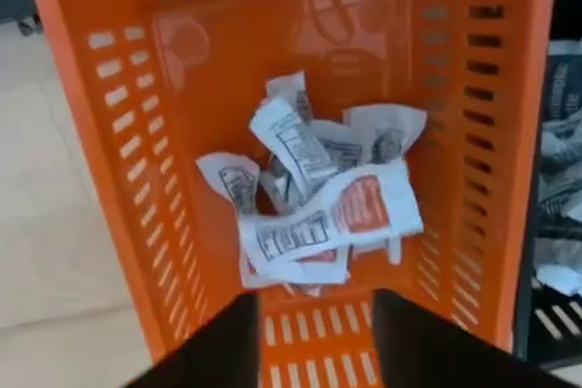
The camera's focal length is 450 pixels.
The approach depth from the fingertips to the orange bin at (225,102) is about 6.5 centimeters.
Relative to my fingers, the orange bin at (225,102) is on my left.
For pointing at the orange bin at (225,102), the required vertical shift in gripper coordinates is up.
